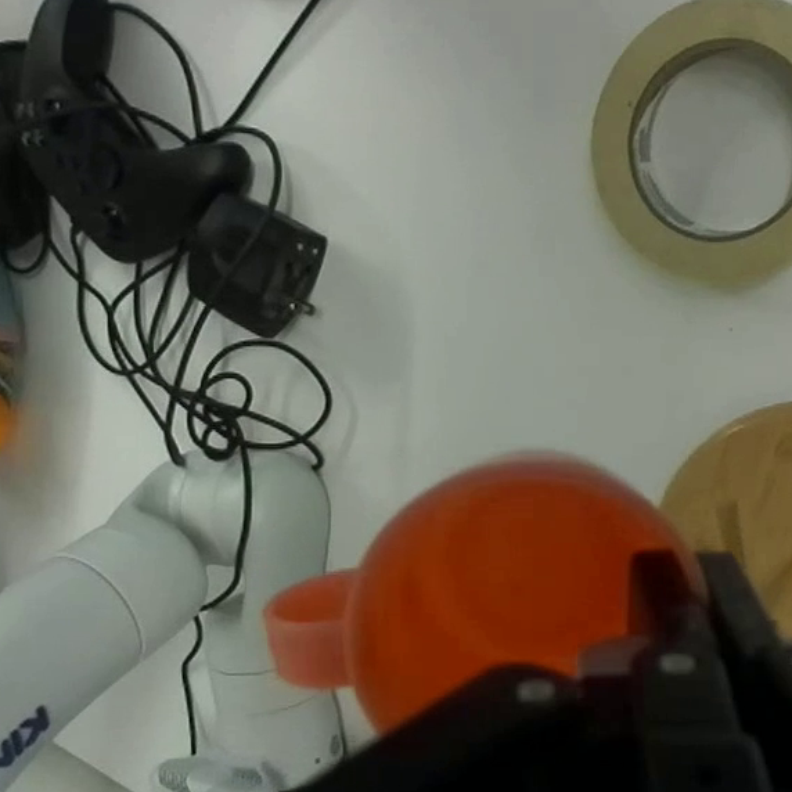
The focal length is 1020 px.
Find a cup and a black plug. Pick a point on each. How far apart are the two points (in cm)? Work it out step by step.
Cup: at (489, 585), depth ≈ 17.5 cm
Black plug: at (252, 259), depth ≈ 51.8 cm
Offset across the image ≈ 18.1 cm
Depth offset = 51.8 - 17.5 = 34.3 cm
Total distance = sqrt(offset across the image^2 + depth offset^2) = sqrt(18.1^2 + 34.3^2) = 38.8 cm
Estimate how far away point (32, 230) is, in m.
0.610
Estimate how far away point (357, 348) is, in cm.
55.7
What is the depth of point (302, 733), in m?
0.591
